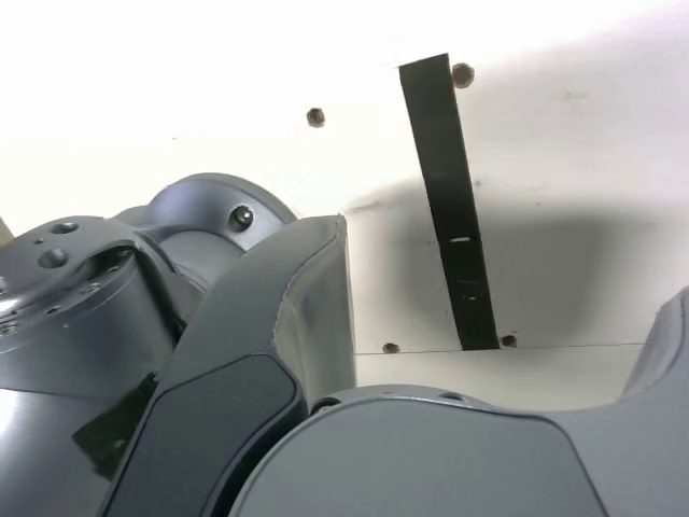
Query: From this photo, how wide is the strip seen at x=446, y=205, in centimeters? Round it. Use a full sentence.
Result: To fit around the strip seen at x=446, y=205, the fingers should spread 2 cm.
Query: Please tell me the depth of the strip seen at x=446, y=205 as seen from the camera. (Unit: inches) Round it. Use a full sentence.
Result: The distance from the camera to the strip seen at x=446, y=205 is 8 in.
